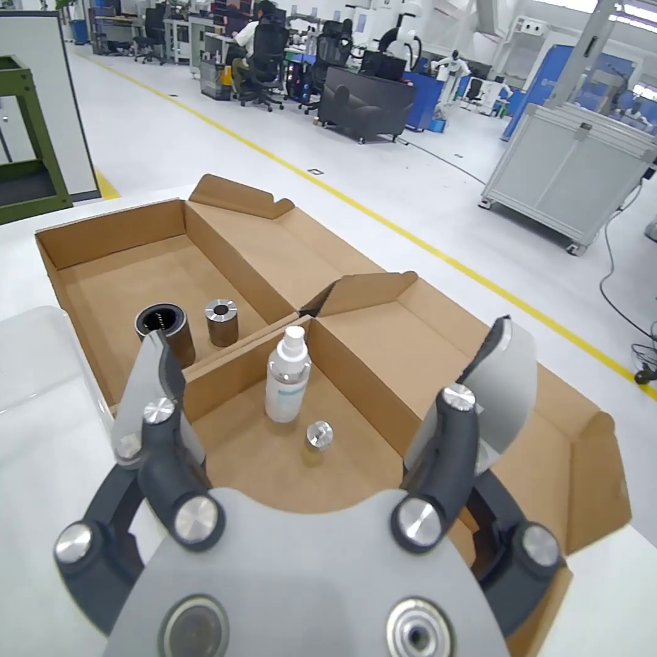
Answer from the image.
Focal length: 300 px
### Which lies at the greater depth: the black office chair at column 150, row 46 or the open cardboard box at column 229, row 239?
the black office chair

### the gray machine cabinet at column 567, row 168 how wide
94.5 centimeters

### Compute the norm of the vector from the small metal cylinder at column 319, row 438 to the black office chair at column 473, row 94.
866.9 centimeters

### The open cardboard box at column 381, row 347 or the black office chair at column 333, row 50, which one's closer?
the open cardboard box

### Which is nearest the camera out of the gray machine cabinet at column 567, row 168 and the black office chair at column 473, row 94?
the gray machine cabinet

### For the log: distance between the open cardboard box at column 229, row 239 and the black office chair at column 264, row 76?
464.3 centimeters

